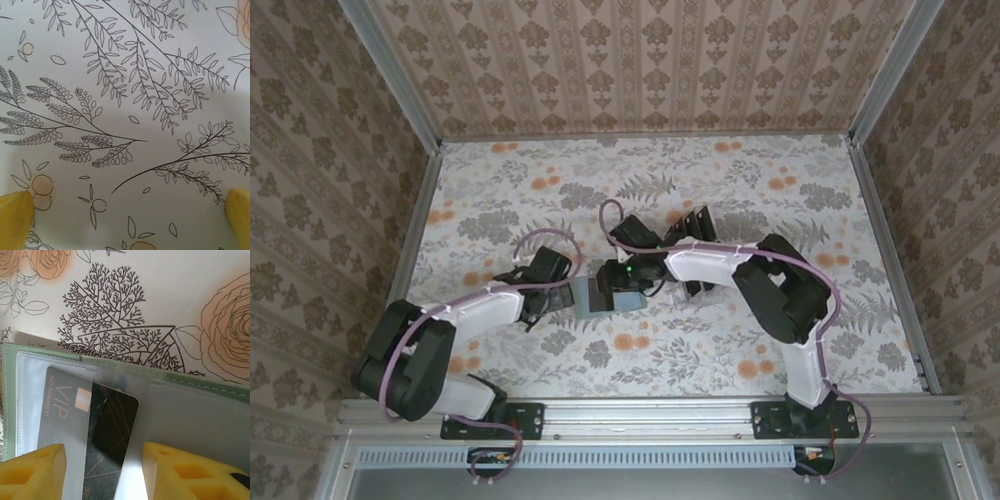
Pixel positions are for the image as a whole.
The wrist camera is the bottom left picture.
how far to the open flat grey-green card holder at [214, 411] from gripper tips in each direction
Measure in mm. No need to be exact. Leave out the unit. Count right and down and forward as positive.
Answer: 42, -26, -6
